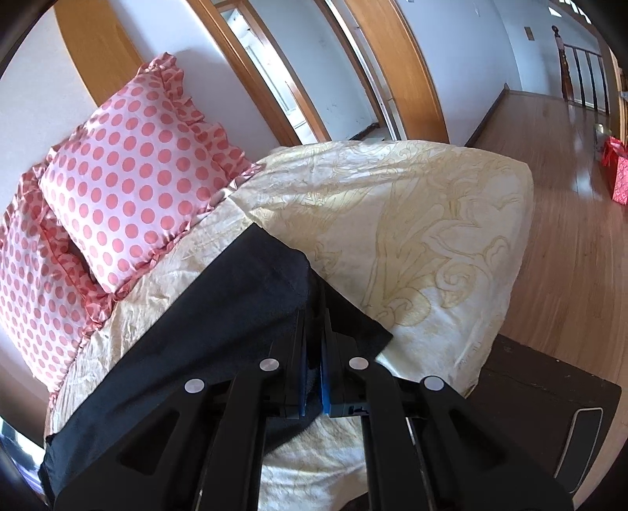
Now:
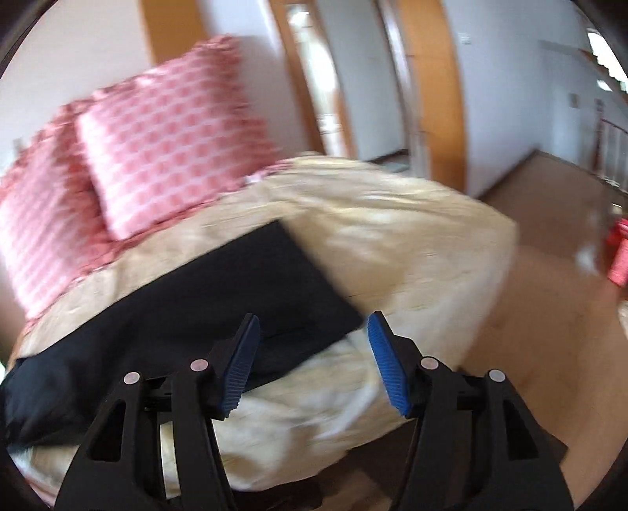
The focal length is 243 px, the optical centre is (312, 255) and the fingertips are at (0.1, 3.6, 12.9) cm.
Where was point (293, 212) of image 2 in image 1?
[276, 214]
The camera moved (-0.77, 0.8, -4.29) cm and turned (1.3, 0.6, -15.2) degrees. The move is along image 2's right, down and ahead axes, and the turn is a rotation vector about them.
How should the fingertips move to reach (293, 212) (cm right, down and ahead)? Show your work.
In image 1: (276, 214)
Lens distortion: small
Corrected for the turn = (276, 214) rotated by (-1.3, -0.6, 15.2) degrees = (285, 211)
Parallax in x = 285 − 293 = -8 px, too small to triangulate
Estimated depth ≈ 31.1 cm
Right of the camera ≈ -2.5 cm
Down from the camera ≈ -5.7 cm
From the fingertips = (right, down, depth) − fingertips = (-2.5, -5.7, 31.1) − (0.1, 3.6, 12.9) = (-2.6, -9.3, 18.2) cm
Between the fingers? no
